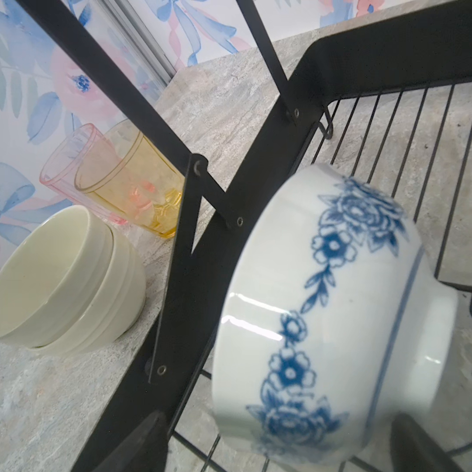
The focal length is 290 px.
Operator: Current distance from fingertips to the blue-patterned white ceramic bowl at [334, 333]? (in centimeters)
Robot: about 4.2 cm
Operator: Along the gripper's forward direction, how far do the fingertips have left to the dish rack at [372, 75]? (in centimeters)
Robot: about 20.1 cm
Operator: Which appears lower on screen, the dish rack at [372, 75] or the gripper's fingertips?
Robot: the gripper's fingertips
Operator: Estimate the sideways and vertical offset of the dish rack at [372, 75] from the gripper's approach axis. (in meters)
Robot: right by 0.076 m, then up by 0.107 m
